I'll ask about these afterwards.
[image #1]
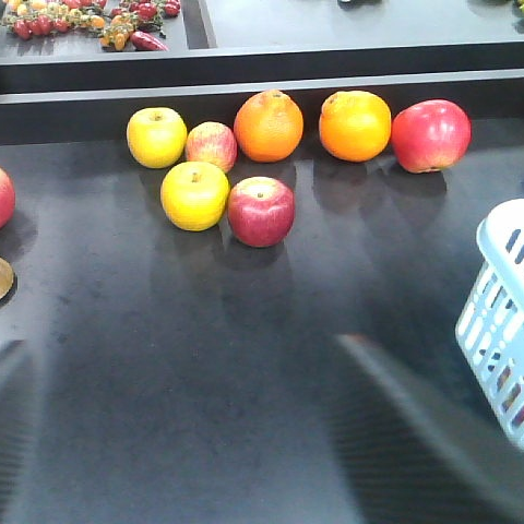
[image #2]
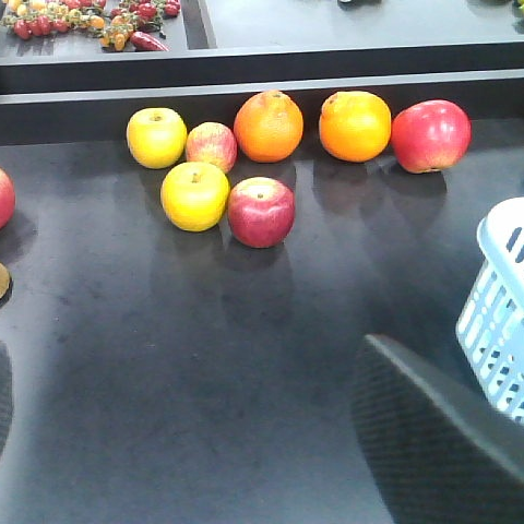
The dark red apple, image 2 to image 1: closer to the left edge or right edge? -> Right edge
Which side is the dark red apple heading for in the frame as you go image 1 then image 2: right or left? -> Left
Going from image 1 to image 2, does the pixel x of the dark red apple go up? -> No
